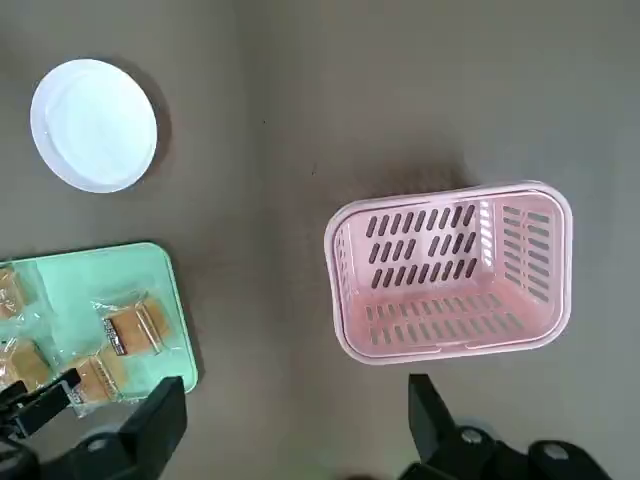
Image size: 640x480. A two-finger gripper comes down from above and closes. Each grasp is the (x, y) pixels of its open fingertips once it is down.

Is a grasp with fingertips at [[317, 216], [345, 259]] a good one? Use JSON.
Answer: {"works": false, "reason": "slips"}

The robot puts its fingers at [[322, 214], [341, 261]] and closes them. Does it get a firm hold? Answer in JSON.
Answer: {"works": false, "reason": "finger_hits_object"}

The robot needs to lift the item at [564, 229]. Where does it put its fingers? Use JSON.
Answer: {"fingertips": [[437, 180], [438, 209]]}

